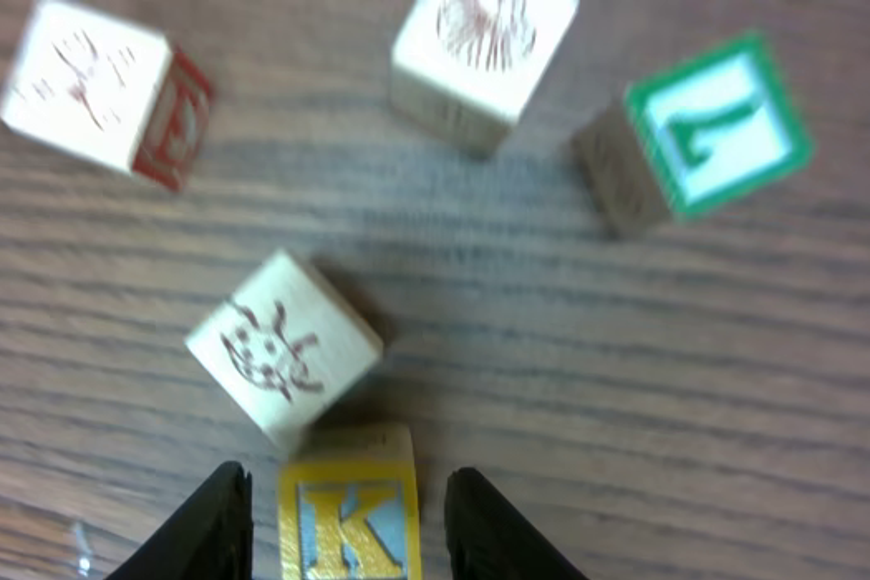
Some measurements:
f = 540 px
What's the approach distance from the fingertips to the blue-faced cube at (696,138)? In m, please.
Around 0.040m to go.
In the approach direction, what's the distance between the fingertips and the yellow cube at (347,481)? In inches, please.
0.5in from the fingertips.
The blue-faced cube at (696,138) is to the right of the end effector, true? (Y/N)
Y
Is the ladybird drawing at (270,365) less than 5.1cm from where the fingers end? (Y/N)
Y
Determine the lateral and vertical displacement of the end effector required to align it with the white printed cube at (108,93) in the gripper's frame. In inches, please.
It's 2.2in left and 2.5in up.
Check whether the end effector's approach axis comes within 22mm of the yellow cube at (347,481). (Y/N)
Y
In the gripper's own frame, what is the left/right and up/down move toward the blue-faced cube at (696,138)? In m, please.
The gripper should go 0.067m right and 0.055m up.
